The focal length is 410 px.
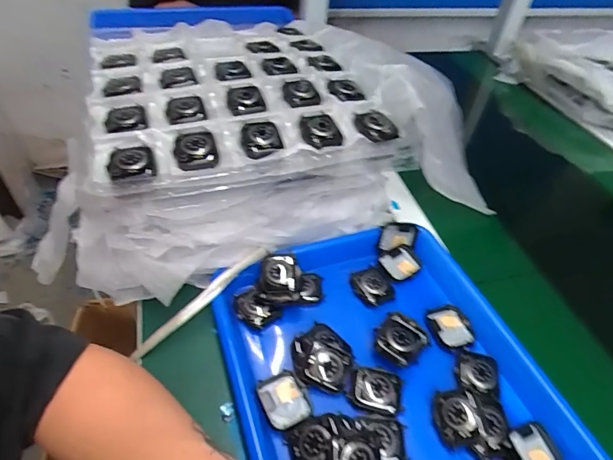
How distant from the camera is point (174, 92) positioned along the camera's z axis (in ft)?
1.380

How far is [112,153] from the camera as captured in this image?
0.357m

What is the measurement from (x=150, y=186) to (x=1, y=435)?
0.665ft

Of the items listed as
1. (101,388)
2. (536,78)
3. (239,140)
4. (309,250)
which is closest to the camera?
(101,388)

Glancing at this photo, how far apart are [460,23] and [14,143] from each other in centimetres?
166.7

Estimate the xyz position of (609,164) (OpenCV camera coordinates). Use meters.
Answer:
(0.548, -0.119, 0.740)

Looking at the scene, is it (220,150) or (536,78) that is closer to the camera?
(220,150)

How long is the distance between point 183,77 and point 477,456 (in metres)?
0.446

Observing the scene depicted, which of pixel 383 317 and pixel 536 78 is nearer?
pixel 383 317

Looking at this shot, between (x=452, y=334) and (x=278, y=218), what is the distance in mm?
203

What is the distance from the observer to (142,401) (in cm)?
28.4

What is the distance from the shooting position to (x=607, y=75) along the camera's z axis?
684mm

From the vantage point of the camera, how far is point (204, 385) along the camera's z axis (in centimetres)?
38.0

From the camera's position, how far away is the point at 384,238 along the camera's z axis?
0.452 meters

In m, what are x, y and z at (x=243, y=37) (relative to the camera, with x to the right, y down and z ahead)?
(-0.084, -0.257, 0.548)

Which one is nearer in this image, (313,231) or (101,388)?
(101,388)

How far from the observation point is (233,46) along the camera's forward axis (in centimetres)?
52.1

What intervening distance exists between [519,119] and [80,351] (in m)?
0.900

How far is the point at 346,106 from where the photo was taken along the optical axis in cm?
42.2

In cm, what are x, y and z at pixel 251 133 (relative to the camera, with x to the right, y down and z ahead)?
(-5.0, -8.9, 37.7)

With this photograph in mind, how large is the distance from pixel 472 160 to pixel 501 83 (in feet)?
0.624

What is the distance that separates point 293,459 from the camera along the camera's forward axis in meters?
0.308

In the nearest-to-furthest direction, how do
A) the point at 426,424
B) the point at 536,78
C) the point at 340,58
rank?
the point at 426,424 → the point at 340,58 → the point at 536,78
